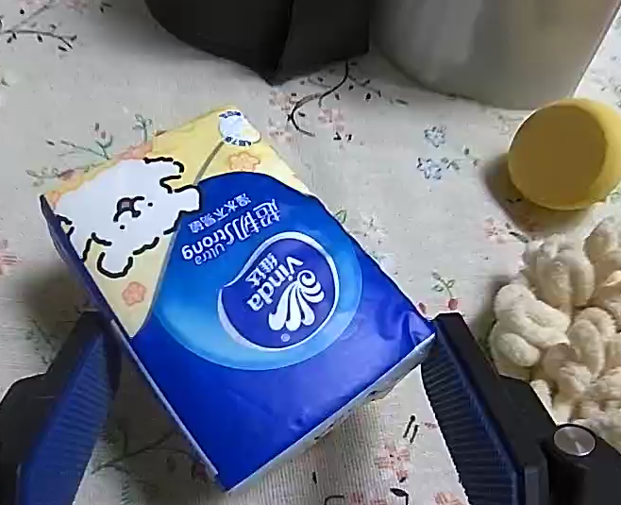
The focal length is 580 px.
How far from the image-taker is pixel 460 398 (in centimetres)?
9.9

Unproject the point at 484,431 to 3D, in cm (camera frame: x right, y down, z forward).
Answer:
(2.8, 2.9, 8.7)

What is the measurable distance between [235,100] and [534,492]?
0.16 meters

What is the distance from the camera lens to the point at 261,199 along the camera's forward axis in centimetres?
11.7

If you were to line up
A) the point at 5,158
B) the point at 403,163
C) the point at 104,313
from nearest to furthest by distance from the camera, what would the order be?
the point at 104,313, the point at 5,158, the point at 403,163

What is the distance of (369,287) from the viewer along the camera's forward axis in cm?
11.2

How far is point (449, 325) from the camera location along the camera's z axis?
4.41 inches

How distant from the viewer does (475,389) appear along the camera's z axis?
0.09 meters

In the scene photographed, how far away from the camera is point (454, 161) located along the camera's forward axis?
0.660 ft

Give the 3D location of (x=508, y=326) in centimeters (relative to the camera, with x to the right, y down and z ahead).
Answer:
(5.2, 2.0, 14.8)

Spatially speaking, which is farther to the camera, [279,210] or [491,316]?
[491,316]

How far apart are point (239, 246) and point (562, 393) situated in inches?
3.53

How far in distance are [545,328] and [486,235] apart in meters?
0.05

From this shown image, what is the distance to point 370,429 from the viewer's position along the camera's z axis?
0.14 m

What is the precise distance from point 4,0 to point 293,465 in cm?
19.5

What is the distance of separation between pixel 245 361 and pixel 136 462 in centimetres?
4.7

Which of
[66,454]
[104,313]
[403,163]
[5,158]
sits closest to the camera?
[66,454]

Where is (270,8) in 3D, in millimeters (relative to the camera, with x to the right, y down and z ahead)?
(-13, -81, 182)

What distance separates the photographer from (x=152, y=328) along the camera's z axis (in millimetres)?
103

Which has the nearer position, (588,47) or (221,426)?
(221,426)

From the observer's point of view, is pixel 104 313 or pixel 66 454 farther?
pixel 104 313

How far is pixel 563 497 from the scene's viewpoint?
7.3 cm

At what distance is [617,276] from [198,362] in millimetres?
116
